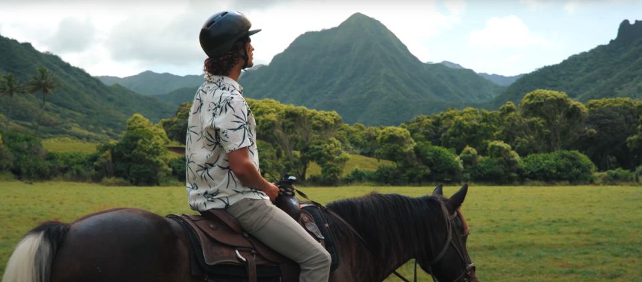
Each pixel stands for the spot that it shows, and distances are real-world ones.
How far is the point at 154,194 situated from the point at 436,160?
2767 cm

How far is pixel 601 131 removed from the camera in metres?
57.6

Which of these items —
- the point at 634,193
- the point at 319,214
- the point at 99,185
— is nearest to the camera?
the point at 319,214

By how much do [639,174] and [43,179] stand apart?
166 feet

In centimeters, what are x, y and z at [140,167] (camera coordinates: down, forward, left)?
(245, 4672, 1670)

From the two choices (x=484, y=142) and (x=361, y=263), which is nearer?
(x=361, y=263)

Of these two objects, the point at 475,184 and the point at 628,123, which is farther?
the point at 628,123

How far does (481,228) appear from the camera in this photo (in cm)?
1683

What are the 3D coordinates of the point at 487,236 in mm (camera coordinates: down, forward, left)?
(2913, 15414, -5101)

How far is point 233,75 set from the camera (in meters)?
3.26

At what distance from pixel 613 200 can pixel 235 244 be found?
2797cm

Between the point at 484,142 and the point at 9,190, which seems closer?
the point at 9,190

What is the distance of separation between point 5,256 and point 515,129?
58342 millimetres

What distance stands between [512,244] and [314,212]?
39.4 ft

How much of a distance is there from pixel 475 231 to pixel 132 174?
37642mm

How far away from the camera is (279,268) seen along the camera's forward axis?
325 centimetres

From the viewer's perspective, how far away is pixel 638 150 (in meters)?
53.1

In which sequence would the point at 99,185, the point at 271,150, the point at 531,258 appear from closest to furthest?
the point at 531,258 → the point at 99,185 → the point at 271,150

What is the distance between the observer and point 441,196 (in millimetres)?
4434

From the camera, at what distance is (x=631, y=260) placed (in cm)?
1177

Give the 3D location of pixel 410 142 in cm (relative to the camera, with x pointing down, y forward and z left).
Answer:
(17, 5125, -914)

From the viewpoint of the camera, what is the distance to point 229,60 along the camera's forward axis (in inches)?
127

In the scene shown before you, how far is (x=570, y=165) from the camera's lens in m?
45.6
